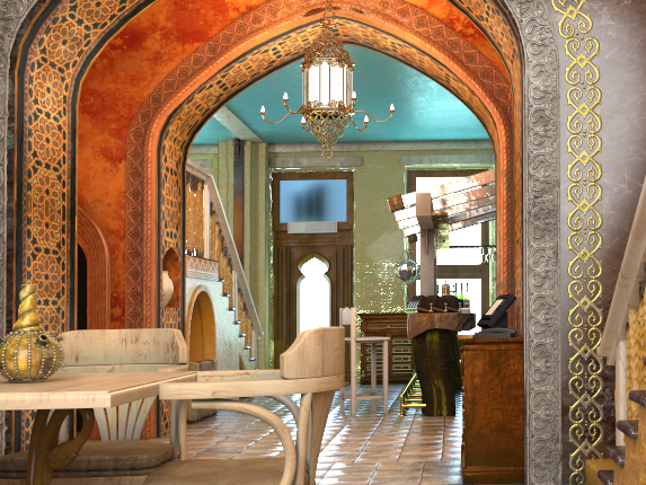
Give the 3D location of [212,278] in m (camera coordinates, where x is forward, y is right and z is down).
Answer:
(12.60, -1.37, 0.46)

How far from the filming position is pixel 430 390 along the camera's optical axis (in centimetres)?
1137

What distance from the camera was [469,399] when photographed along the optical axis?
670 cm

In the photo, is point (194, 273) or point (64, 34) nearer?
point (64, 34)

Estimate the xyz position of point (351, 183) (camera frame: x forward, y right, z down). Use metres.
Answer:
(18.08, 0.54, -1.09)

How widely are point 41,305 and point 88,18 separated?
2222 mm

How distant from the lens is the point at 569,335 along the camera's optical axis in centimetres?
656

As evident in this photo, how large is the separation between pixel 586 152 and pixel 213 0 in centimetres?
512

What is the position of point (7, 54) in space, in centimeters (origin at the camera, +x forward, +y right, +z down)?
(715, -217, -129)

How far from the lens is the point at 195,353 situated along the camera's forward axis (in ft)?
41.8

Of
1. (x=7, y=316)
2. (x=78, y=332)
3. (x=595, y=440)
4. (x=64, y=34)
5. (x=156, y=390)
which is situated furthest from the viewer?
(x=64, y=34)

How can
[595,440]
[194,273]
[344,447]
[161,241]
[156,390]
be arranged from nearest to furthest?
[156,390] < [595,440] < [344,447] < [161,241] < [194,273]

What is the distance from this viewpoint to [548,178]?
21.6 feet

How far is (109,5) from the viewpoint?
7.91 m

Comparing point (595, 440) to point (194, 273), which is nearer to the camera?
point (595, 440)

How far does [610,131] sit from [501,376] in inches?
74.5

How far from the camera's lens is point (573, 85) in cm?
670

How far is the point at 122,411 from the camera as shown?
4594mm

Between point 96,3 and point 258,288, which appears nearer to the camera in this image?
point 96,3

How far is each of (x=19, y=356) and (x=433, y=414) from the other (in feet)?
27.6

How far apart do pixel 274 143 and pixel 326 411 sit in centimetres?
1497

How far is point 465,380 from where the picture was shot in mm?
6723

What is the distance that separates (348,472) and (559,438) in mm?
1802
